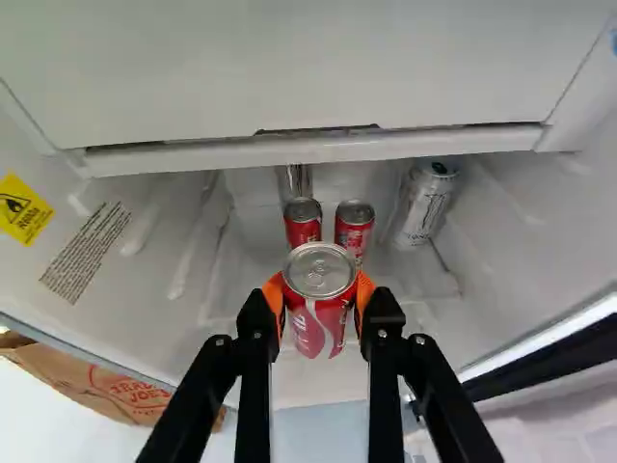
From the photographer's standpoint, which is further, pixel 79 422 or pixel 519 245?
pixel 79 422

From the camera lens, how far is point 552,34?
0.113 m

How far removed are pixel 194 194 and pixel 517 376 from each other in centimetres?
46.5

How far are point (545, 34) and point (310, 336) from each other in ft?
0.795

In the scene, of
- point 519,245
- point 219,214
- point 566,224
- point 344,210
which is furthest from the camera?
point 219,214

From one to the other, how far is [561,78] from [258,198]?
0.437 m

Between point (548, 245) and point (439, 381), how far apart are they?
206 mm

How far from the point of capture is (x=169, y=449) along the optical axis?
0.078 metres

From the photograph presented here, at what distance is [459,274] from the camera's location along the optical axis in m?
0.343

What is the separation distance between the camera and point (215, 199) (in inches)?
15.84

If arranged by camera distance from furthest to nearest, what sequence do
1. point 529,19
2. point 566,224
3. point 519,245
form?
point 519,245, point 566,224, point 529,19

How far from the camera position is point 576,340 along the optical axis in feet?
0.660

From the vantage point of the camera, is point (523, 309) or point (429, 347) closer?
point (429, 347)

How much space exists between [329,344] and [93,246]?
0.670 feet

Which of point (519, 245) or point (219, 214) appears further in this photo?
point (219, 214)

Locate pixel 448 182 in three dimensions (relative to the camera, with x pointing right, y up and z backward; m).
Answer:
(0.174, 0.078, -0.306)

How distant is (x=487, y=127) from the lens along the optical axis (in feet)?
0.539

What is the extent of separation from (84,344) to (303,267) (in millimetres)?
171

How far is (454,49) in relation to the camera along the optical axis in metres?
0.117

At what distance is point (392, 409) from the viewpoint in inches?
3.56

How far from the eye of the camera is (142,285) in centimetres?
21.9

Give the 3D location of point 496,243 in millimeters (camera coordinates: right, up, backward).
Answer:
(212, -2, -272)

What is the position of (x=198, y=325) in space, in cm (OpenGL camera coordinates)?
(-16.1, -11.3, -31.0)
